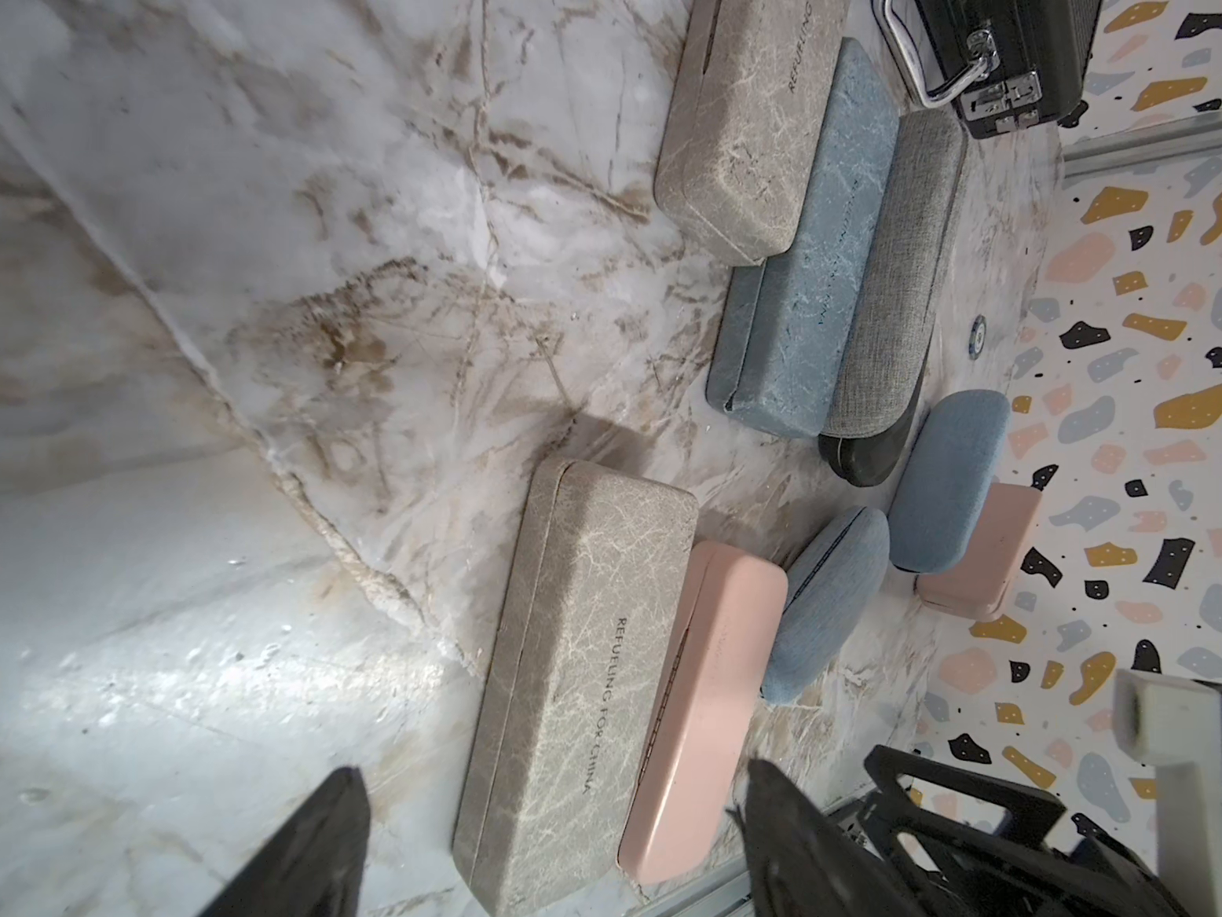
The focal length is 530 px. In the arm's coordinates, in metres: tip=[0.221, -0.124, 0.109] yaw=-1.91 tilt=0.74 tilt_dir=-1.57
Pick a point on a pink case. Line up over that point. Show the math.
Pink case: pixel (735, 584)
Where the gripper would land: (353, 602)
Offset right in the image ≈ 0.168 m
Offset up in the image ≈ -0.032 m (measured in the arm's xy plane; from this camera angle, the point appears above the landing spot)
Image right, in the arm's axes = (cos(yaw), sin(yaw)) = (cos(-1.91), sin(-1.91)) = (-0.333, -0.943)
Image up, in the arm's axes = (-sin(yaw), cos(yaw)) = (0.943, -0.333)
Move = offset right × image right + offset up × image up = 0.168 × (-0.333, -0.943) + (-0.032) × (0.943, -0.333) = (-0.086, -0.148) m
Target = tip + move = (0.221, -0.124) + (-0.086, -0.148) = (0.135, -0.272) m
Length of the move = √((-0.086)² + (-0.148)²) = 0.171 m
Lined up before moving (within 0.02 m)? 0.171 ≥ 0.02, so no
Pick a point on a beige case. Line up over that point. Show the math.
Beige case: pixel (604, 535)
Where the gripper would land: (353, 602)
Offset right in the image ≈ 0.076 m
Offset up in the image ≈ 0.012 m
Image right, in the arm's axes = (cos(yaw), sin(yaw)) = (cos(-1.91), sin(-1.91)) = (-0.333, -0.943)
Image up, in the arm's axes = (-sin(yaw), cos(yaw)) = (0.943, -0.333)
Move = offset right × image right + offset up × image up = 0.076 × (-0.333, -0.943) + 0.012 × (0.943, -0.333) = (-0.014, -0.076) m
Target = tip + move = (0.221, -0.124) + (-0.014, -0.076) = (0.207, -0.200) m
Length of the move = √((-0.014)² + (-0.076)²) = 0.077 m
Lined up before moving (within 0.02 m)? 0.077 ≥ 0.02, so no
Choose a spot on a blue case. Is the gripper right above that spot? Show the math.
Blue case: pixel (793, 299)
Where the gripper would land: (353, 602)
Offset right in the image ≈ 0.193 m
Offset up in the image ≈ 0.091 m
Image right, in the arm's axes = (cos(yaw), sin(yaw)) = (cos(-1.91), sin(-1.91)) = (-0.333, -0.943)
Image up, in the arm's axes = (-sin(yaw), cos(yaw)) = (0.943, -0.333)
Move = offset right × image right + offset up × image up = 0.193 × (-0.333, -0.943) + 0.091 × (0.943, -0.333) = (0.022, -0.212) m
Target = tip + move = (0.221, -0.124) + (0.022, -0.212) = (0.243, -0.336) m
Length of the move = √(0.022² + (-0.212)²) = 0.213 m
Lined up (within 0.02 m)? 0.213 ≥ 0.02, so no
